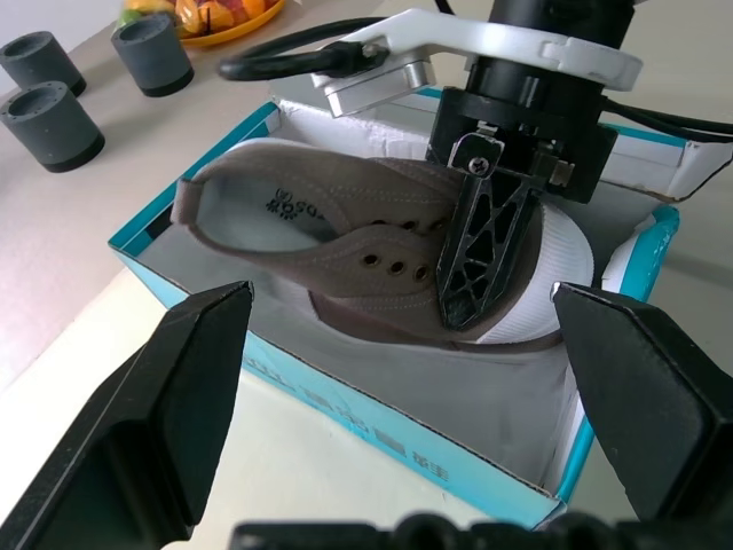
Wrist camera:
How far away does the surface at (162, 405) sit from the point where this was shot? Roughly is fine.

In camera coordinates, the surface at (162, 405) has a depth of 61 millimetres.

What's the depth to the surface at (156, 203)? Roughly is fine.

From the viewpoint of this photo, the surface at (156, 203) is 230 millimetres away.

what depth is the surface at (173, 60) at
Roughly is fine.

In camera coordinates, the surface at (173, 60) has a depth of 448 millimetres.

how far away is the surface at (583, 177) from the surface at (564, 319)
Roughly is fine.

From the surface at (564, 319) to the surface at (583, 177) it is 75 millimetres.

